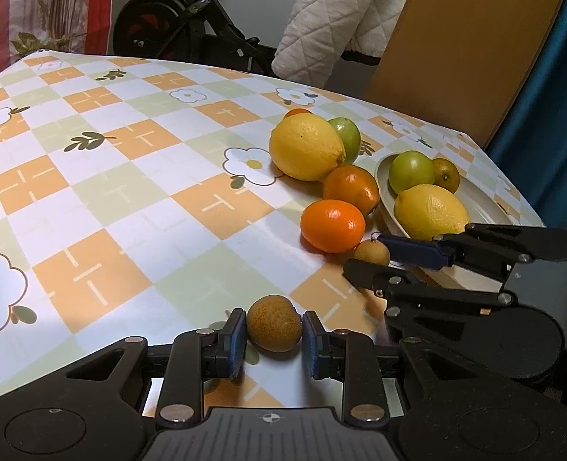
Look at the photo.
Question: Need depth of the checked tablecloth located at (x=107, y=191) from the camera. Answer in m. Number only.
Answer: 0.207

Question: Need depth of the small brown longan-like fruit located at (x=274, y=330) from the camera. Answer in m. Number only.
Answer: 0.141

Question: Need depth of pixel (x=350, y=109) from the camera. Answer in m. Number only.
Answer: 0.455

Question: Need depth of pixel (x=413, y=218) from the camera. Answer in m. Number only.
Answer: 0.226

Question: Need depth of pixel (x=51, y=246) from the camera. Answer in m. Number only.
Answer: 0.163

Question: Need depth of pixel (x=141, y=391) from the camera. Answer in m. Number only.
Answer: 0.080

